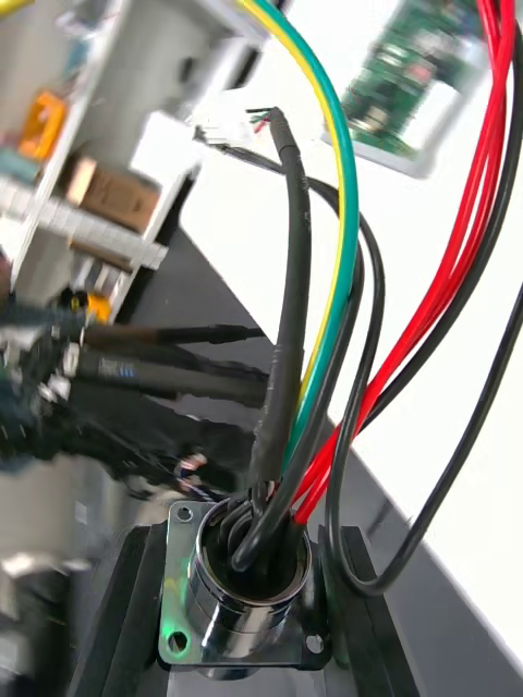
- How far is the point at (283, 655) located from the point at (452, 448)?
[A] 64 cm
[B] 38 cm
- B
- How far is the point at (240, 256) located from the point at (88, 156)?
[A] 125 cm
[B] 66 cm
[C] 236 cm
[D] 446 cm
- C
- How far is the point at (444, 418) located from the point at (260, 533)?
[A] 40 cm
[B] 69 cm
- A
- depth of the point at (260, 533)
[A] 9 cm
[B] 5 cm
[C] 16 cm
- A
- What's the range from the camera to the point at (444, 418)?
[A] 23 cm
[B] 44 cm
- B
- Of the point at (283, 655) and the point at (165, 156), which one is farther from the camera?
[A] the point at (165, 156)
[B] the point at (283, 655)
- A
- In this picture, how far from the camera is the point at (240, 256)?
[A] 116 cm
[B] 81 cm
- B
